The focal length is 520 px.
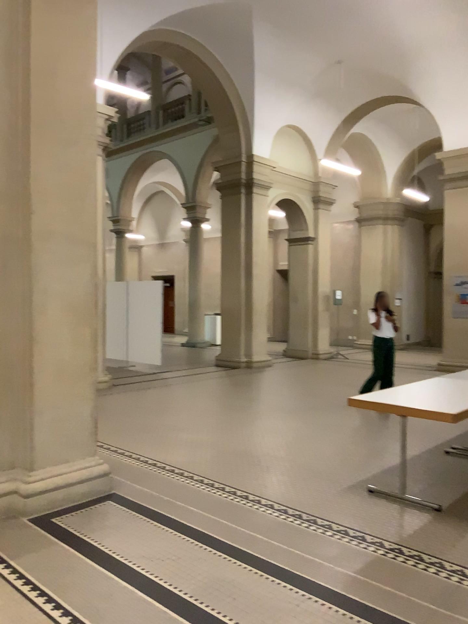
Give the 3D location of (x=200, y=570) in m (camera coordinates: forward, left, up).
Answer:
(2.90, 0.20, -1.45)

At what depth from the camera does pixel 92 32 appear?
401 cm

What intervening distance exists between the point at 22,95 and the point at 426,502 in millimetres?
4204

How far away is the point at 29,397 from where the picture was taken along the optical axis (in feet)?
12.4

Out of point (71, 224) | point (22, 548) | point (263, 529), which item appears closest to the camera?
point (22, 548)

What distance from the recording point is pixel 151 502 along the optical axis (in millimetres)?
3857

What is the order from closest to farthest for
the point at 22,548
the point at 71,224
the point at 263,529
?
the point at 22,548
the point at 263,529
the point at 71,224

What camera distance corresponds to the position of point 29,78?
3799 millimetres

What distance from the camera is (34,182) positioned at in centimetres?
381

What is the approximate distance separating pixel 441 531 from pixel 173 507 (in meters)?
1.83

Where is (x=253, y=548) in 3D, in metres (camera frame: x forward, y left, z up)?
(3.17, -0.11, -1.45)

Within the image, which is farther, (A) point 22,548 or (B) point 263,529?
(B) point 263,529

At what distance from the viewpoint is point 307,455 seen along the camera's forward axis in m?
4.88

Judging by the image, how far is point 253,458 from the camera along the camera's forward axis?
15.8ft

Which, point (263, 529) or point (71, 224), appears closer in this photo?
point (263, 529)

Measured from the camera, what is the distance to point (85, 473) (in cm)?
394

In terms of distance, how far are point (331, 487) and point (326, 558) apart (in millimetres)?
1125

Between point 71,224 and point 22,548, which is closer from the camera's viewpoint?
point 22,548

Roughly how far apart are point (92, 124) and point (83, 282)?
1.23 meters

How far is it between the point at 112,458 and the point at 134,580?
1.94 m

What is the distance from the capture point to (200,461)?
4688mm

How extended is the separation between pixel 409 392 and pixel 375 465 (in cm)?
72

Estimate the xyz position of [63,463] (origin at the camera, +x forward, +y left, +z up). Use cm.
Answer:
(392, 129, -115)
